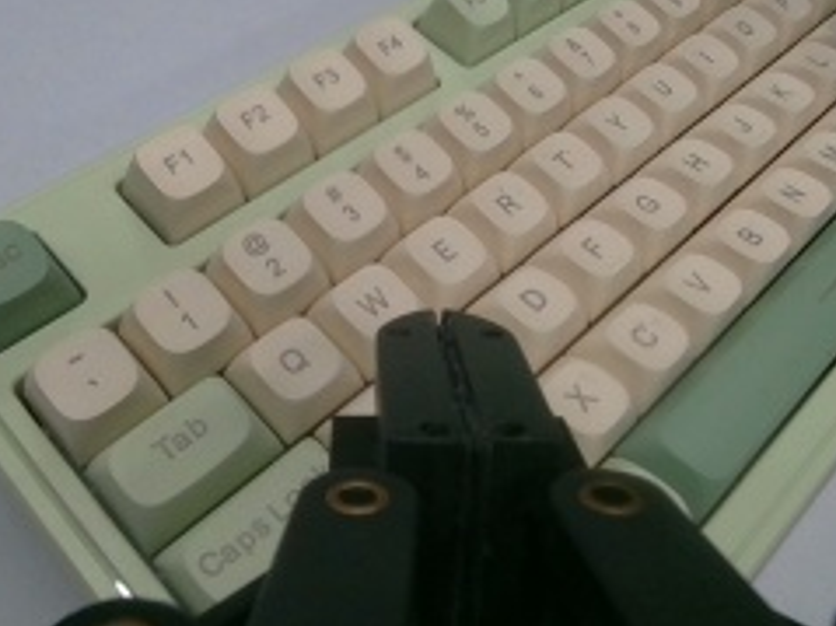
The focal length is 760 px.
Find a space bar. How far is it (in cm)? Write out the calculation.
Position in the image: (694, 442)
Edge pixels: (767, 292), (835, 357)
Size in the image = √((835 − 767)² + (357 − 292)²) = 94 px
Real size ≈ 1.7 cm
Distance = focal length × real size ÷ size in the image = 760 × 1.7 ÷ 94 = 13.7 cm
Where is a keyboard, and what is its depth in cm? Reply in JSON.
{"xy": [638, 148], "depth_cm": 16.5}
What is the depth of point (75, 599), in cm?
13.5
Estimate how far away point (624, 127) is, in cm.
16.7
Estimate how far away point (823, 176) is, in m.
0.167
